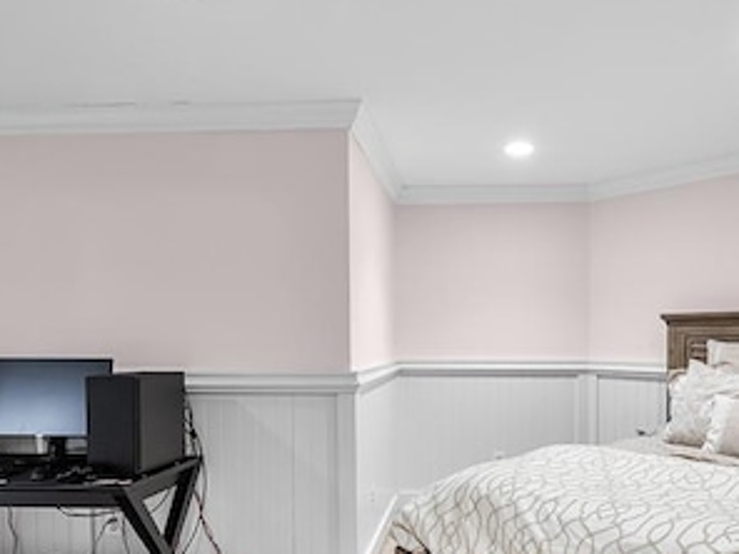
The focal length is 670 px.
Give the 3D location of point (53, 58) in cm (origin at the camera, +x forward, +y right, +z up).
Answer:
(286, -117, 81)

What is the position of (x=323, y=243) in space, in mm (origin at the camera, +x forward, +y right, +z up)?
(3203, -188, 137)

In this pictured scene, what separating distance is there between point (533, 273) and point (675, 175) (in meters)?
1.10

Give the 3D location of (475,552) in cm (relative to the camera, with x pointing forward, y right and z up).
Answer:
(225, 39, -99)

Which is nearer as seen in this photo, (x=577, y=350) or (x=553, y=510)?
(x=553, y=510)

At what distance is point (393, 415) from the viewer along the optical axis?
4390mm

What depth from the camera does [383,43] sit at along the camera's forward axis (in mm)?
2564

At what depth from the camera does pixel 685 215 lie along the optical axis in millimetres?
3939

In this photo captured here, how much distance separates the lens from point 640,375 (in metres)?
4.02

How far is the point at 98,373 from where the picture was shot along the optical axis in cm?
309

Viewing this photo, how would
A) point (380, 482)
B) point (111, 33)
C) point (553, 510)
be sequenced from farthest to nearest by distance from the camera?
point (380, 482) > point (111, 33) > point (553, 510)

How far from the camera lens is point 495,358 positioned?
454cm

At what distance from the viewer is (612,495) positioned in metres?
2.05

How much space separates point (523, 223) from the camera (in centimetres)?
458

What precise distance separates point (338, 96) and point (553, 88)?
0.95m

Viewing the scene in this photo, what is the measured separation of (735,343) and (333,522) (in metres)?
2.30

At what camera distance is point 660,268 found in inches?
159

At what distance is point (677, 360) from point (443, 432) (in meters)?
1.67

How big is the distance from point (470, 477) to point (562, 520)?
511 millimetres

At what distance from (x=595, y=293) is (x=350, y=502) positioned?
2323 mm

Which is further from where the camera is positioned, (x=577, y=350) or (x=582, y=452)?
(x=577, y=350)

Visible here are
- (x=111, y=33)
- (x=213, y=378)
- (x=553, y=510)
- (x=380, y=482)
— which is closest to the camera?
(x=553, y=510)
